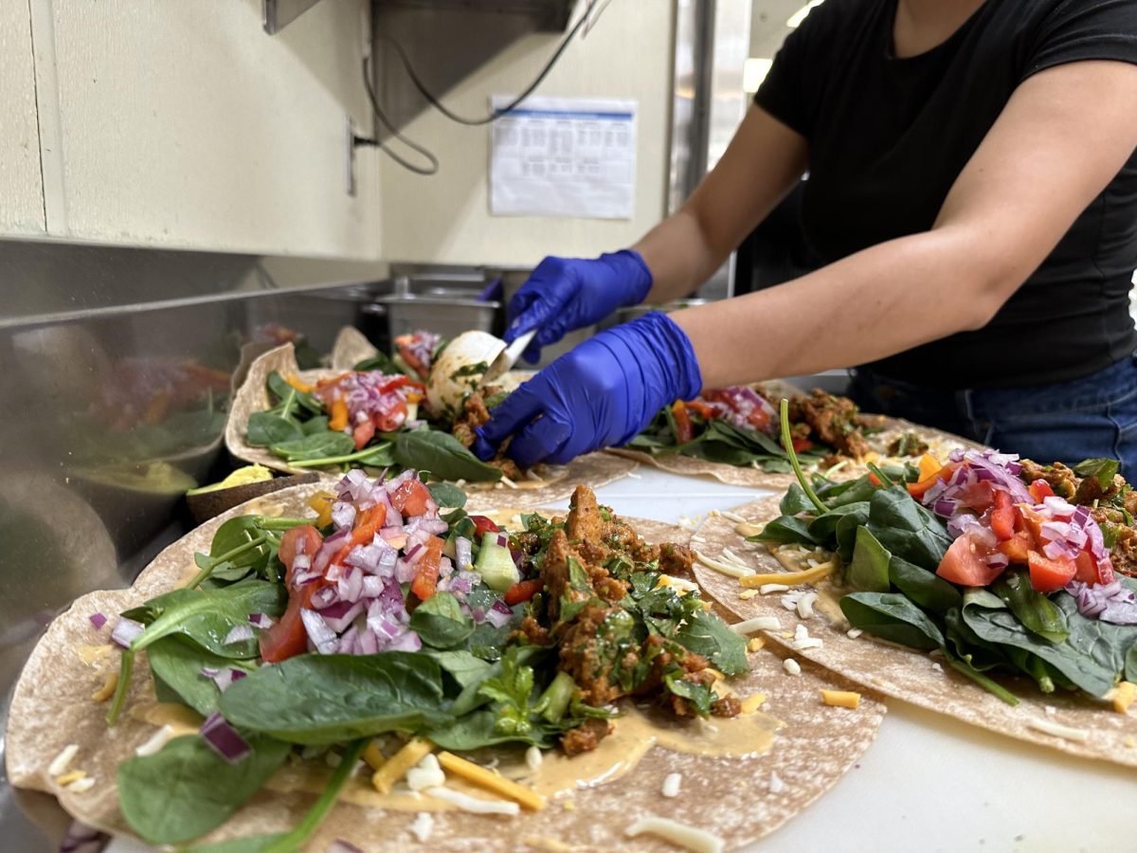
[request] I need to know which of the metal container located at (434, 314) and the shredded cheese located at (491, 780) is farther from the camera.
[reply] The metal container.
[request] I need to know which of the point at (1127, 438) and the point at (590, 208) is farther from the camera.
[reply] The point at (590, 208).
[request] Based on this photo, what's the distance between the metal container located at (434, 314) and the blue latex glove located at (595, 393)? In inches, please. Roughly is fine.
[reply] About 19 inches.
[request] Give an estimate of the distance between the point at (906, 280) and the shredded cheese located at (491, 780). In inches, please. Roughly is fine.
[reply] About 17 inches.
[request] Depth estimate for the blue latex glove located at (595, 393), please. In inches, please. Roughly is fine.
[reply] About 26 inches.
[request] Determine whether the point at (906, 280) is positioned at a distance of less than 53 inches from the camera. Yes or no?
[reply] Yes.
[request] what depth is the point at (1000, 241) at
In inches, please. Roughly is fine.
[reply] About 25 inches.
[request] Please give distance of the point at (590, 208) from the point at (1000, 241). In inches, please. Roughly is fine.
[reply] About 31 inches.
